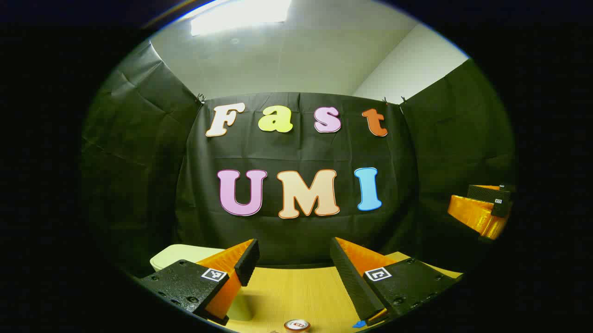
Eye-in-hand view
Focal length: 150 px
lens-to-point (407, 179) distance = 28.5 inches
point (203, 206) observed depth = 29.8 inches
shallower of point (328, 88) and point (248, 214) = point (248, 214)
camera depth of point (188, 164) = 31.5 inches
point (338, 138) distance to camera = 33.7 inches
